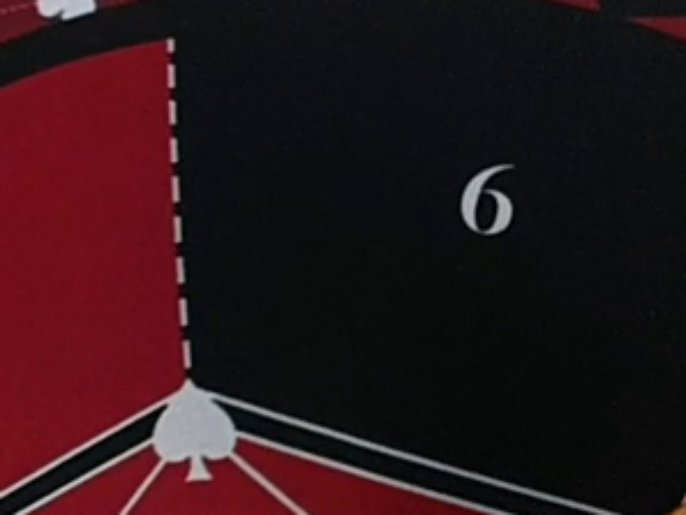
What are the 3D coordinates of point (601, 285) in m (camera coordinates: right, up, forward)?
(0.046, -0.004, 0.135)

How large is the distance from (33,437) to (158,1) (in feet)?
0.292

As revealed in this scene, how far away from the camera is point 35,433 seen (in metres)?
0.140

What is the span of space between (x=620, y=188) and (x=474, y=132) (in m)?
0.028

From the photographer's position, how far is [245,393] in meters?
0.138

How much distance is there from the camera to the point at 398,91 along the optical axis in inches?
5.68

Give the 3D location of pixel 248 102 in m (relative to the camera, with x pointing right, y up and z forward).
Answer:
(-0.018, 0.029, 0.147)

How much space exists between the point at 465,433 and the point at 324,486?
26 mm

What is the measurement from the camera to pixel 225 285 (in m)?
0.141

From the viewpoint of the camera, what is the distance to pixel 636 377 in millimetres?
132

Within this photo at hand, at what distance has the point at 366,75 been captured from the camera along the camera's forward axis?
14.5 centimetres

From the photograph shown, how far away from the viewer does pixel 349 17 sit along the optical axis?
14.8 centimetres

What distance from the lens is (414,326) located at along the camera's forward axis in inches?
5.39

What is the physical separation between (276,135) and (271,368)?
4.3 centimetres

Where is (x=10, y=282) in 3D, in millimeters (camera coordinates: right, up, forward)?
(-65, -4, 146)

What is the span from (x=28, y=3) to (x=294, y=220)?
77mm

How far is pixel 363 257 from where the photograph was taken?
0.459 feet
